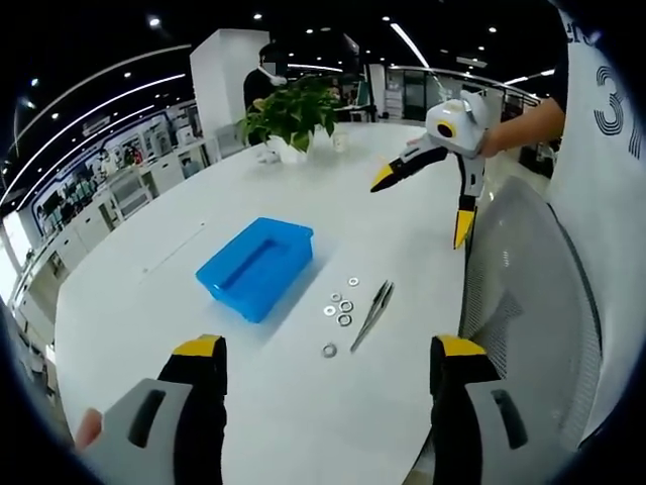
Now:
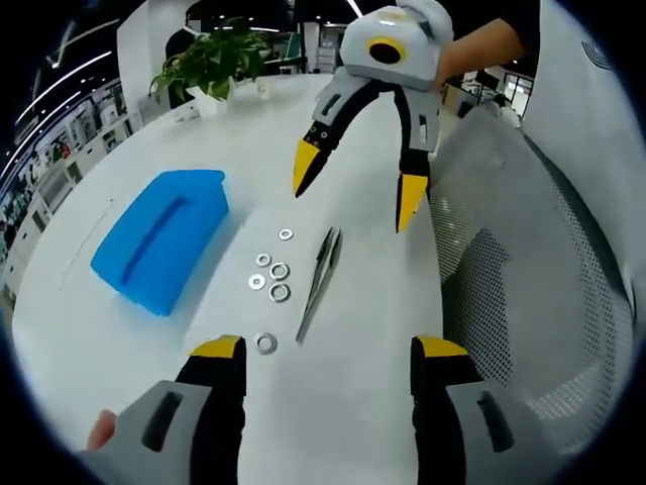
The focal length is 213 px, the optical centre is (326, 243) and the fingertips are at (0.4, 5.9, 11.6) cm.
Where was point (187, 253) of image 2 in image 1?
[278, 282]
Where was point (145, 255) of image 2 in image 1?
[242, 277]
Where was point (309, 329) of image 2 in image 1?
[361, 344]
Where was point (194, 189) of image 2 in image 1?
[286, 237]
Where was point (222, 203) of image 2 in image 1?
[308, 252]
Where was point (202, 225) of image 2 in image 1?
[293, 266]
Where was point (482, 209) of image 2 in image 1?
[508, 267]
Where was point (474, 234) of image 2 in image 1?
[497, 297]
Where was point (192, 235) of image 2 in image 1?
[286, 272]
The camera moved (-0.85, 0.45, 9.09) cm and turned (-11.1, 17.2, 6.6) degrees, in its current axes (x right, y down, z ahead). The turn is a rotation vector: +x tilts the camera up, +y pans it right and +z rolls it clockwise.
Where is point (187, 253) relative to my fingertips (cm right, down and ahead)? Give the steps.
Match in image 1: (278, 282)
Lens distortion: too large to triangulate
Depth by eye ≈ 17.8 cm
Right of the camera ≈ -13.8 cm
Down from the camera ≈ 0.9 cm
Offset = (right, down, depth) − fingertips = (-13.8, 0.9, 17.8) − (0.4, 5.9, 11.6) = (-14.2, -5.0, 6.2) cm
If I closed now, would that point be between the fingertips? no
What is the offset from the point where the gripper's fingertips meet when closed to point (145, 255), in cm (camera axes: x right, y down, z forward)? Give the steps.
Match in image 1: (242, 277)
Lens distortion: too large to triangulate
Depth by eye ≈ 19.3 cm
Right of the camera ≈ -22.4 cm
Down from the camera ≈ 1.4 cm
Offset = (right, down, depth) − fingertips = (-22.4, 1.4, 19.3) − (0.4, 5.9, 11.6) = (-22.8, -4.5, 7.7) cm
If I closed now, would that point be between the fingertips? no
